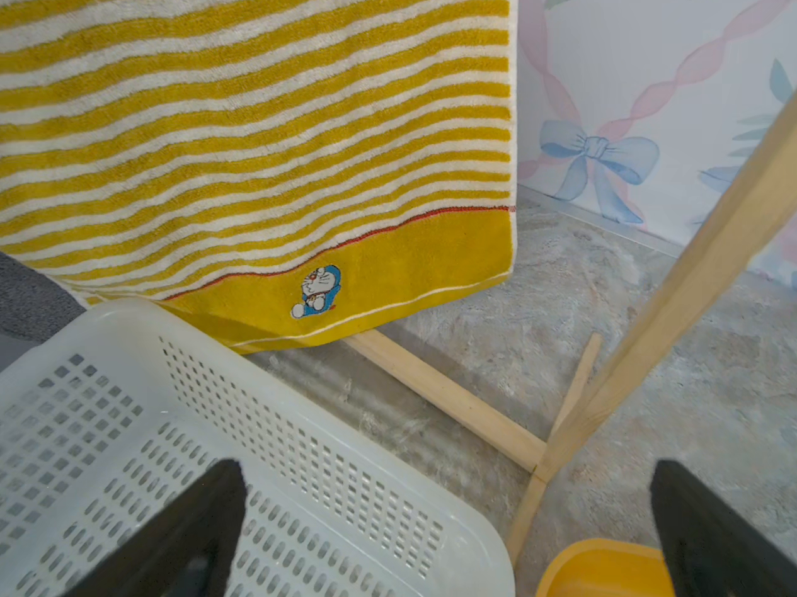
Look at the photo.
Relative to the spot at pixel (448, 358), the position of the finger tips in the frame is lower.
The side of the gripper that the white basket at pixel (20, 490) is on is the left.
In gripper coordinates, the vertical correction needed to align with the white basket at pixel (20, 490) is 189 mm down.
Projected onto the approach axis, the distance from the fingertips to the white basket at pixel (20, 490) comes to 125 mm.
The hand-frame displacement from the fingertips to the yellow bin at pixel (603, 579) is 108 mm to the right, 254 mm down and 110 mm forward.
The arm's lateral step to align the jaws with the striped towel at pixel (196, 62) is 133 mm to the left.
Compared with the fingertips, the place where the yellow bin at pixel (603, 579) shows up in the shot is lower.
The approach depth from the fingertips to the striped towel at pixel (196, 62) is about 168 mm.
